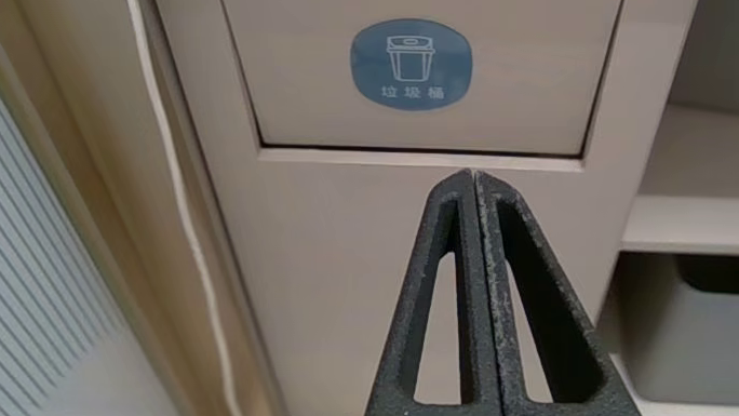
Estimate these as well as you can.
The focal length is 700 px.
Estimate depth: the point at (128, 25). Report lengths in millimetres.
502 millimetres
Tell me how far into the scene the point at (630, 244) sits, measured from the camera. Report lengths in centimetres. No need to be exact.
73 centimetres
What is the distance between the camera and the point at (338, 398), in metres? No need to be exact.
1.02 metres
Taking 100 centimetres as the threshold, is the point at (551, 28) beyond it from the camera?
no
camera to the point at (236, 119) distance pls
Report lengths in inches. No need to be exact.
25 inches
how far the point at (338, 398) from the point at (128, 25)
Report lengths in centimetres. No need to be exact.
67 centimetres
